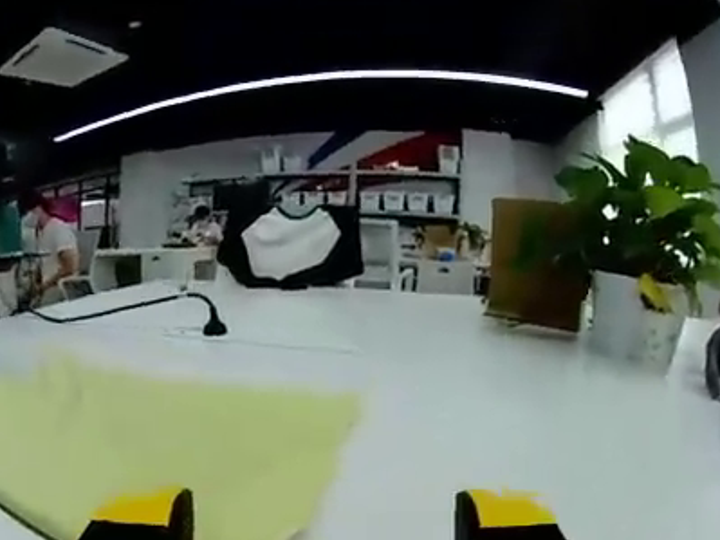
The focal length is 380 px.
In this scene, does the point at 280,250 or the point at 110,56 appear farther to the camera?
the point at 110,56

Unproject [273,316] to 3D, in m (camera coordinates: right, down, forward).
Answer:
(-0.161, 0.086, 0.691)

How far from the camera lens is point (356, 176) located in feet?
17.151

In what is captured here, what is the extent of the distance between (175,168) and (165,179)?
261 millimetres

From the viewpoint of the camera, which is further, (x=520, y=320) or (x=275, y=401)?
(x=520, y=320)

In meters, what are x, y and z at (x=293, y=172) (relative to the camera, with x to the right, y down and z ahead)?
(-0.952, -1.449, 5.425)

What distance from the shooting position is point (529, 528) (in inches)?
2.75

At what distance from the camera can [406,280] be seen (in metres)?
2.735

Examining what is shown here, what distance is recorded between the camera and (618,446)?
0.244 m

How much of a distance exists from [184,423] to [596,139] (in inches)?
181.58

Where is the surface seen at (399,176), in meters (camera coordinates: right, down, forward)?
(0.555, -1.298, 5.132)

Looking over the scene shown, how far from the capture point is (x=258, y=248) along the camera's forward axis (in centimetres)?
119.5

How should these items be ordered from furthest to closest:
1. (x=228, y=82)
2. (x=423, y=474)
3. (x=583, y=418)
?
(x=228, y=82) → (x=583, y=418) → (x=423, y=474)

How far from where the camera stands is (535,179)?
15.927 feet

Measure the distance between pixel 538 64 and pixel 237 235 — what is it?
3.576 m

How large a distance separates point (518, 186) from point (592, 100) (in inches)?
69.15

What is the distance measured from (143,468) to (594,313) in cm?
67.2

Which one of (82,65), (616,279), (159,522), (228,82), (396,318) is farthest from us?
(228,82)

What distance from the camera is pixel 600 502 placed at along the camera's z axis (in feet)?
0.580

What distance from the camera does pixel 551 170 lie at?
4.814 metres

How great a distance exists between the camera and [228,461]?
0.217m

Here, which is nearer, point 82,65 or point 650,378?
point 650,378

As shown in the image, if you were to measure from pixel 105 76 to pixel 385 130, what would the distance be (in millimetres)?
3771
